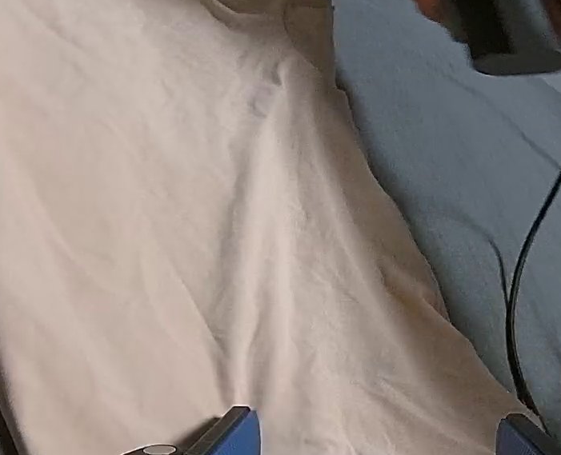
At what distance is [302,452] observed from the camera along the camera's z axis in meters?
0.15

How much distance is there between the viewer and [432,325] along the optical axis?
0.23 meters

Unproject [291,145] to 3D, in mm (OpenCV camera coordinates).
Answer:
(4, -33, 245)

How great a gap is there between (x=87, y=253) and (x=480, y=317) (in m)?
0.18

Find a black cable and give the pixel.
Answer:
(546, 205)

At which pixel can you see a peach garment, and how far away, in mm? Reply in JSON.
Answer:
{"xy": [156, 174], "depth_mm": 192}

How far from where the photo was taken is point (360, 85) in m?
0.34

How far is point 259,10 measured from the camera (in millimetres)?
311

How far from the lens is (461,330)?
24.2 centimetres

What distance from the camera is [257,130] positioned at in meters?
0.24

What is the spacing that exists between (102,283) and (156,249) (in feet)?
0.08

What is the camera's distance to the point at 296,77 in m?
0.28

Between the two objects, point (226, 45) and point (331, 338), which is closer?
point (331, 338)

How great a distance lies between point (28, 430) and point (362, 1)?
1.431 feet

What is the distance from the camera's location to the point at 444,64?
507mm

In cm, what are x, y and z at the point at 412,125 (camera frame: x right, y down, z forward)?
(7.9, -6.2, 35.6)

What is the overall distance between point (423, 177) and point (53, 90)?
0.655 feet

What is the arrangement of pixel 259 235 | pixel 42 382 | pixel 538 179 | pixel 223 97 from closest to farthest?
pixel 42 382
pixel 259 235
pixel 223 97
pixel 538 179

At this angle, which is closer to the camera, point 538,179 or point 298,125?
point 298,125
